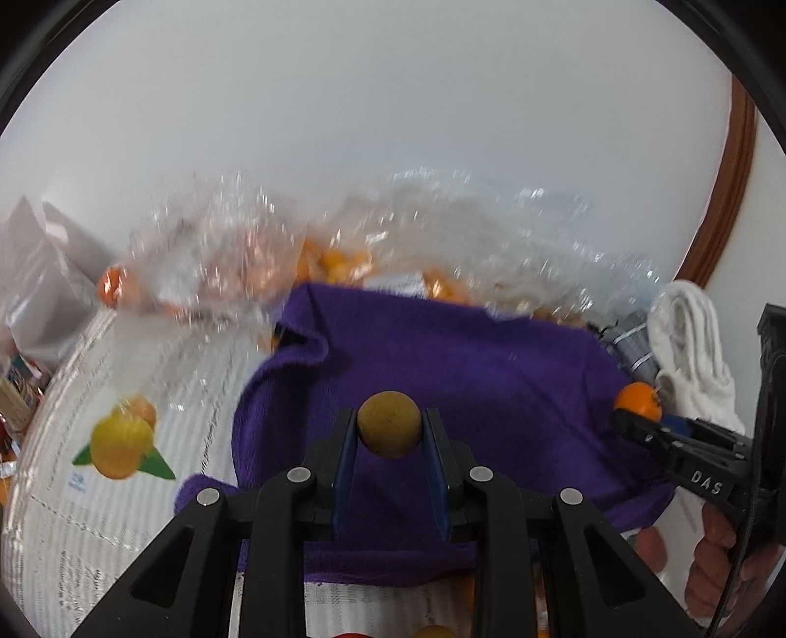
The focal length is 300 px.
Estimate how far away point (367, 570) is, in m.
0.10
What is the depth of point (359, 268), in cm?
25.9
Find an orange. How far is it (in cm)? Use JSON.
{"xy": [637, 397], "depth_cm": 15.6}
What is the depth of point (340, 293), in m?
0.25
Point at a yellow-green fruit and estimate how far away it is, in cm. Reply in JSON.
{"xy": [388, 417], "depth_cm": 10.8}
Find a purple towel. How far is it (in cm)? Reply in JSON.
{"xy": [525, 390], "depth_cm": 24.6}
